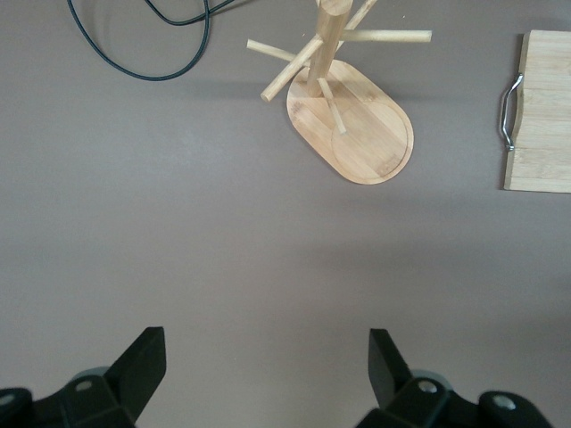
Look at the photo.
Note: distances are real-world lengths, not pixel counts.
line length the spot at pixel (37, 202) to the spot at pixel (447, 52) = 701 millimetres.
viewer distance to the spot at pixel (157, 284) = 582 millimetres.
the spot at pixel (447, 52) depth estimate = 533 millimetres.
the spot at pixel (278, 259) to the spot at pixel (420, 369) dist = 316 millimetres.
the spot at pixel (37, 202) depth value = 565 millimetres.
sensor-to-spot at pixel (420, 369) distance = 599 millimetres.
